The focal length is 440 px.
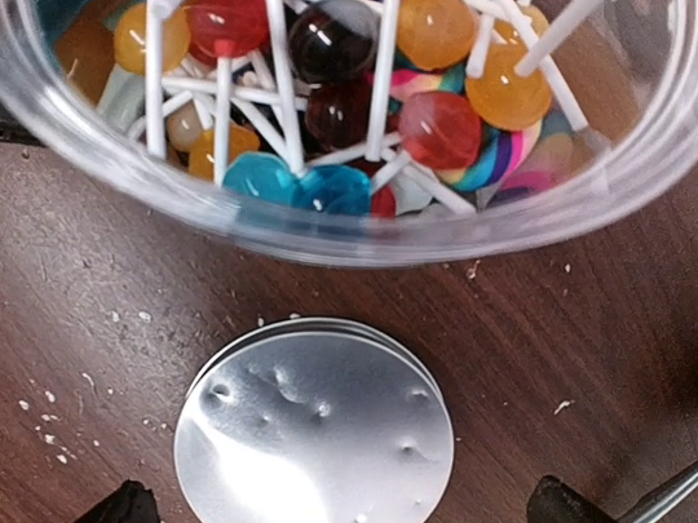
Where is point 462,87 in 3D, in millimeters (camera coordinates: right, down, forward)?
(19, -29, 68)

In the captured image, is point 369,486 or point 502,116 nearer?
point 502,116

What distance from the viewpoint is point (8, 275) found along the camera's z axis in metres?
0.11

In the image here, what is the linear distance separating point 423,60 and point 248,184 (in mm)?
37

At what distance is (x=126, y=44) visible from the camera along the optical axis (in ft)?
0.21

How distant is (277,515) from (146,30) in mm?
129

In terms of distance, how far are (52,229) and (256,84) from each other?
0.09 meters

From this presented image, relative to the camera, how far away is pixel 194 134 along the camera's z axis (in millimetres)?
84

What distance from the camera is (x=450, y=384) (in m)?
0.13

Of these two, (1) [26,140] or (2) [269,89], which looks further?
(1) [26,140]

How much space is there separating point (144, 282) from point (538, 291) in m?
0.12

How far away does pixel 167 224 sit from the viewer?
4.68 inches

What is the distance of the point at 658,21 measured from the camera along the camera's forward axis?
132 millimetres

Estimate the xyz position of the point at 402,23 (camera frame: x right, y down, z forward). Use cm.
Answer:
(0.8, -3.7, 6.1)

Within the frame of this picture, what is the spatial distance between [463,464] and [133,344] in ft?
0.38

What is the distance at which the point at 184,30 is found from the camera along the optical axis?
0.210 ft

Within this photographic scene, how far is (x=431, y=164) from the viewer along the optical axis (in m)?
0.07

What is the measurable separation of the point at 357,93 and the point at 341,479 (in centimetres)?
10.4

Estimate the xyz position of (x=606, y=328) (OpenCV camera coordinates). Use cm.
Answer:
(9.2, 2.3, 13.7)

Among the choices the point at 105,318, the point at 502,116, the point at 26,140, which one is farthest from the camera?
the point at 105,318

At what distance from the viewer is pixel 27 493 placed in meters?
0.12

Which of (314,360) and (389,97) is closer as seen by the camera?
(389,97)

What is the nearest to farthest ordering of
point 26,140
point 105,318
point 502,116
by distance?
point 502,116 < point 26,140 < point 105,318
